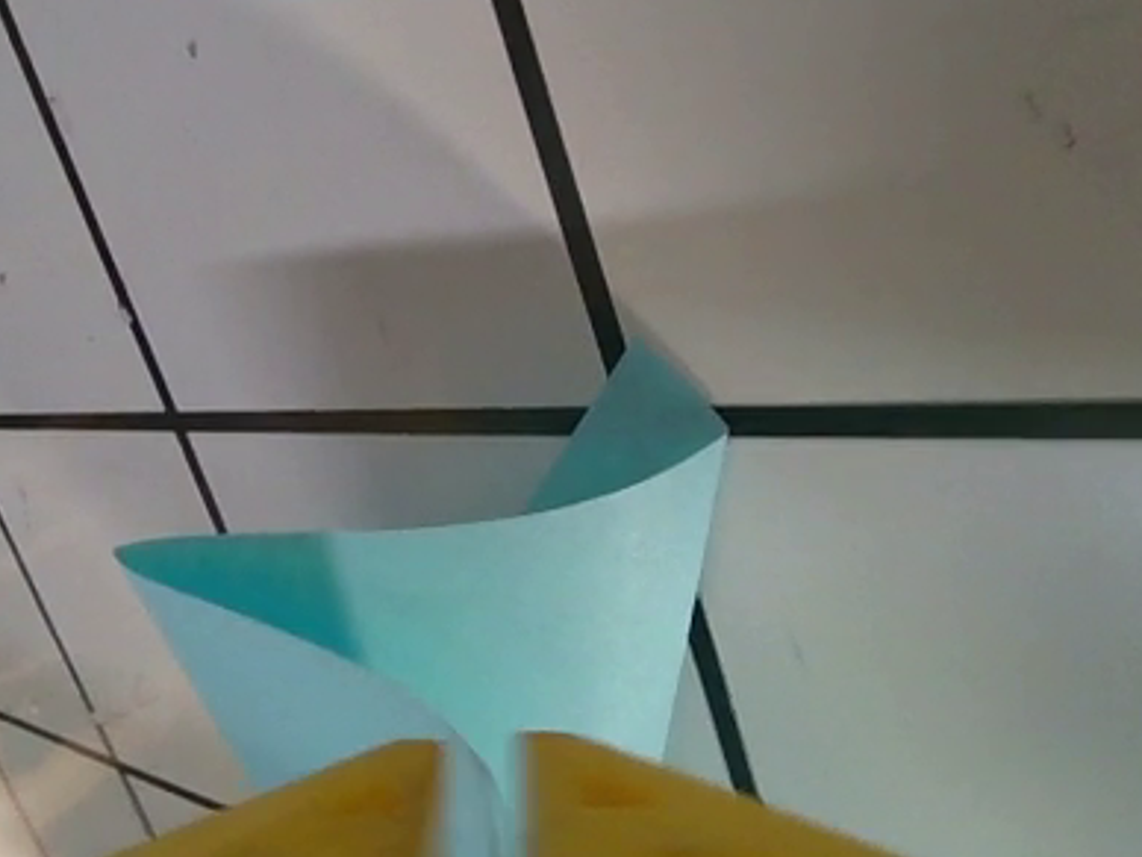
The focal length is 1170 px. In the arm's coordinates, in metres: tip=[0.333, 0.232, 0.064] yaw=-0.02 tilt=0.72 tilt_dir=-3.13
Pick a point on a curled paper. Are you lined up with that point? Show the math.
Curled paper: at (487, 608)
Going straight down, the gripper lands at: (784, 512)
Offset right in the image ≈ -0.021 m
Offset up in the image ≈ -0.006 m
Image right, in the arm's axes = (cos(yaw), sin(yaw)) = (cos(-0.02), sin(-0.02)) = (1.000, -0.020)
Image up, in the arm's axes = (-sin(yaw), cos(yaw)) = (0.020, 1.000)
Move = offset right · image right + offset up · image up = -0.021 · (1.000, -0.020) + (-0.006) · (0.020, 1.000) = (-0.021, -0.006) m
Goal = tip + move = (0.333, 0.232) + (-0.021, -0.006) = (0.312, 0.226) m
Length of the move = √((-0.021)² + (-0.006)²) = 0.022 m
Lined up (within 0.02 m)? 0.022 ≥ 0.02, so no
